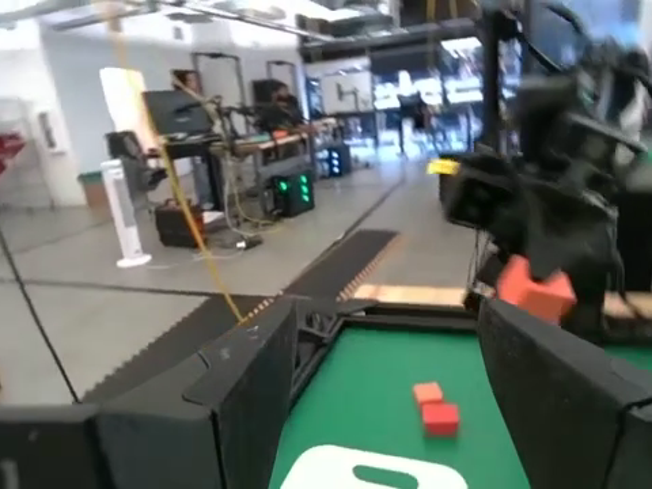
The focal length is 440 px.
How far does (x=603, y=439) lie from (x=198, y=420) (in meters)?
0.056

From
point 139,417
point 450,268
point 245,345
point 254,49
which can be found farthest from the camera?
point 254,49

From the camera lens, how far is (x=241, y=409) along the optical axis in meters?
0.068

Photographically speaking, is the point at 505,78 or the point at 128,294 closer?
the point at 505,78

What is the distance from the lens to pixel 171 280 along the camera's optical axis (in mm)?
3348

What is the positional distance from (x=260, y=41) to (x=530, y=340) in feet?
18.622

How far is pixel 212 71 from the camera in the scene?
4.777 m

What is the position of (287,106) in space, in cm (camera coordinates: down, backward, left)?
(-154.9, -498.8, 43.1)

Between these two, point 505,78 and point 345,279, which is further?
point 345,279

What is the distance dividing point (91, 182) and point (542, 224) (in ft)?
20.155

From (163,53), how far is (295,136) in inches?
74.25

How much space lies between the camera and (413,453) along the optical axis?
45.5 cm

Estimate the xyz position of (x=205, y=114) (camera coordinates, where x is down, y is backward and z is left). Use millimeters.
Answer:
(-1220, -4203, 1127)

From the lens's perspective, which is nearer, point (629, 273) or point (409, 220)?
point (629, 273)

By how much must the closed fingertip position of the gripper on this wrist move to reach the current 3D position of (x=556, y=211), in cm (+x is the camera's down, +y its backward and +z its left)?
(-4.4, -19.3, -14.7)

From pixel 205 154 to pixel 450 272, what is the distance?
8.601ft

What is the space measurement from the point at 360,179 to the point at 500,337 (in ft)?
17.963

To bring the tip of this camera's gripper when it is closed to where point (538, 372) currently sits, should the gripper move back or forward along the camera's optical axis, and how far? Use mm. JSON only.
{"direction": "back", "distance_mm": 32}

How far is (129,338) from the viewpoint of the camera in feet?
8.359

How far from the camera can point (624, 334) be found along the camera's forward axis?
1.896 ft

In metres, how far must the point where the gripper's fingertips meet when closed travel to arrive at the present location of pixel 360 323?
0.619

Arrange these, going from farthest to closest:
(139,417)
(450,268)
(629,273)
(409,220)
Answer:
1. (409,220)
2. (450,268)
3. (629,273)
4. (139,417)

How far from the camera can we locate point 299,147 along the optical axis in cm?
500.7

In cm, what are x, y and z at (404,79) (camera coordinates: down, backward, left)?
(-190.7, -505.7, -90.5)

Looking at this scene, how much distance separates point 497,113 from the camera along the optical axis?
42.24 inches

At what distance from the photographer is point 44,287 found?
138.79 inches

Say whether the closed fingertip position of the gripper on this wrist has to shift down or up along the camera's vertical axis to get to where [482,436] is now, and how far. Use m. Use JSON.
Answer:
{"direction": "down", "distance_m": 0.187}
